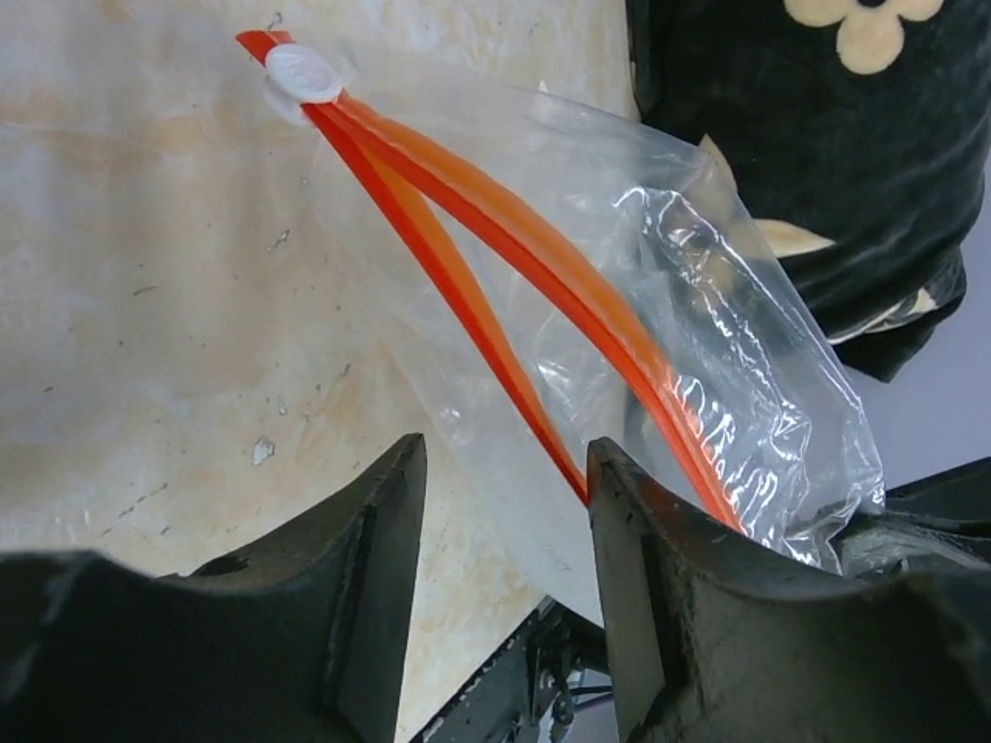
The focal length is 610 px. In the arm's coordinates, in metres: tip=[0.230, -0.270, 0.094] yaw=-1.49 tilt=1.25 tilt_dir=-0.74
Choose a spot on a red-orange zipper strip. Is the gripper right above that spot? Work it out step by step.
Red-orange zipper strip: at (466, 203)
Where the gripper would land: (264, 417)
Error right in the picture ≈ -0.017 m (measured in the arm's xy plane; from this camera angle, the point appears right of the landing spot)
Error up in the picture ≈ 0.058 m
Picture right, in the arm's axes = (cos(yaw), sin(yaw)) = (cos(-1.49), sin(-1.49)) = (0.081, -0.997)
Picture up, in the arm's axes = (-sin(yaw), cos(yaw)) = (0.997, 0.081)
Move = error right × picture right + error up × picture up = -0.017 × (0.081, -0.997) + 0.058 × (0.997, 0.081) = (0.056, 0.022) m
New position = tip + move = (0.230, -0.270) + (0.056, 0.022) = (0.286, -0.248) m
Distance to move = √(0.056² + 0.022²) = 0.060 m
Lined up (within 0.02 m)? 0.060 ≥ 0.02, so no
